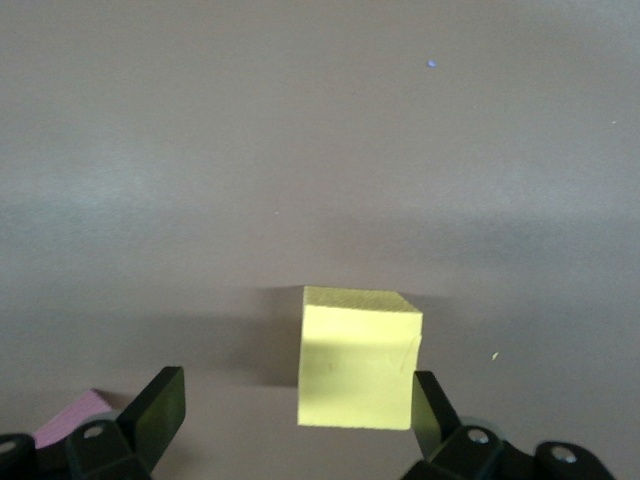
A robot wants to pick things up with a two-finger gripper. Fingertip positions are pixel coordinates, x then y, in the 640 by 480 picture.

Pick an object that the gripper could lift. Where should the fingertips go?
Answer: [[278, 348], [424, 348]]

